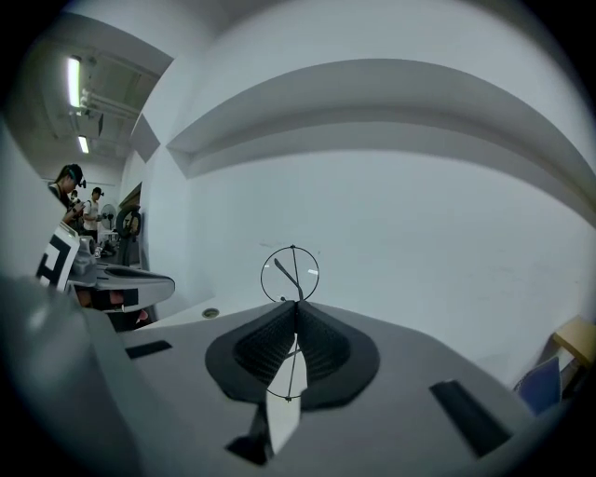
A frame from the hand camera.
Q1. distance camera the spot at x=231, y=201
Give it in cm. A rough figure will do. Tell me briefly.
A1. Roughly 44cm from the viewpoint.

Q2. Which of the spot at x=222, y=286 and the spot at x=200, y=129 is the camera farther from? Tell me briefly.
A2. I'd go with the spot at x=222, y=286.

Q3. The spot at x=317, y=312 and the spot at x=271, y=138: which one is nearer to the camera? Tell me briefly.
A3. That would be the spot at x=317, y=312.

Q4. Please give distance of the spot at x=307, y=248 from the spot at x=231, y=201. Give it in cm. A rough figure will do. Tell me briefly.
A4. It comes to 30cm.

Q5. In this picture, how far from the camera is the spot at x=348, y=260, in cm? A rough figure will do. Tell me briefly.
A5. Maybe 31cm.

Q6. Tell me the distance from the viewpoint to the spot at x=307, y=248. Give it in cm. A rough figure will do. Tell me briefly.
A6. I'd estimate 35cm.

